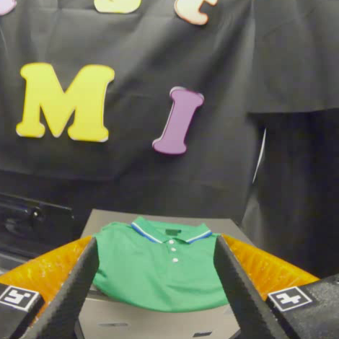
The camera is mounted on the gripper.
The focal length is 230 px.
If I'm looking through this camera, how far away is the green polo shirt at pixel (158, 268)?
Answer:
34.5 centimeters
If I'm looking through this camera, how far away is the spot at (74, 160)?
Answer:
83.9 centimeters
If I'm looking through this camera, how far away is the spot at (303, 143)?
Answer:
68.2 centimeters
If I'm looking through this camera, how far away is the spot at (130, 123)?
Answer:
84.7 centimeters
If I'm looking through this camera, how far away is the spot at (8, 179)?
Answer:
79.3 centimeters
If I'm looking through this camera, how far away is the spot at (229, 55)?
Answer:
85.3 centimeters
